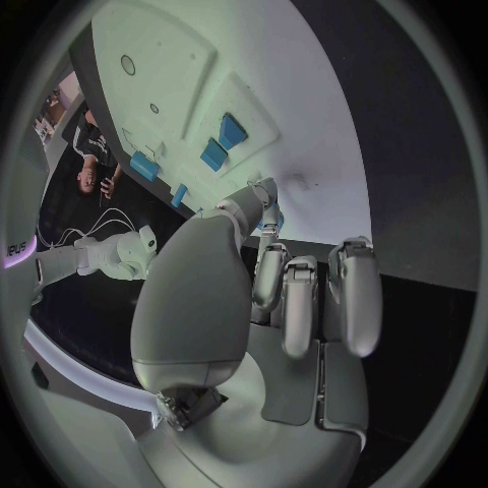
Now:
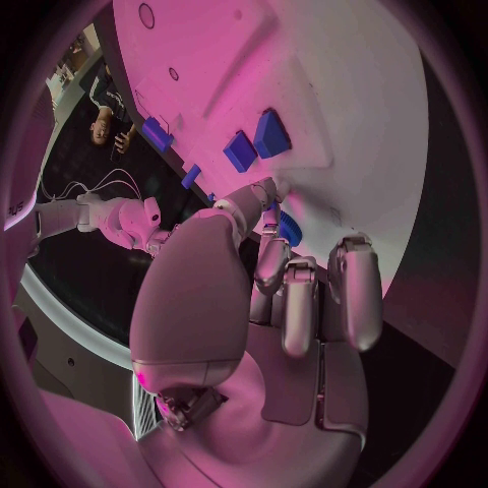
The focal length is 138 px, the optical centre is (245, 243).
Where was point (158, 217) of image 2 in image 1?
[154, 242]
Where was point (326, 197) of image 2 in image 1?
[287, 167]
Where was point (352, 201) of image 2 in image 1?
[306, 160]
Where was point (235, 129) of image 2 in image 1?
[207, 139]
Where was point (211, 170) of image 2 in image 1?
[196, 184]
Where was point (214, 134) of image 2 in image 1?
[192, 150]
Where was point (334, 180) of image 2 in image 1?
[287, 149]
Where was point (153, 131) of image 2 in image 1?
[140, 164]
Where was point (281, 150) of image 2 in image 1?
[240, 140]
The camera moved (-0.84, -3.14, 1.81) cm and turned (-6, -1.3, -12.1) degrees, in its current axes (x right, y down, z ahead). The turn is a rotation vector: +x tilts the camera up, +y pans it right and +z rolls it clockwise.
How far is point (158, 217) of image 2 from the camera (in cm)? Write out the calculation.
Match in image 1: (154, 242)
Lens distortion: too large to triangulate
Depth ≈ 28.6 cm
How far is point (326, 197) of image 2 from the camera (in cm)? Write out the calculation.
Match in image 1: (287, 167)
Lens distortion: too large to triangulate
Depth ≈ 9.4 cm
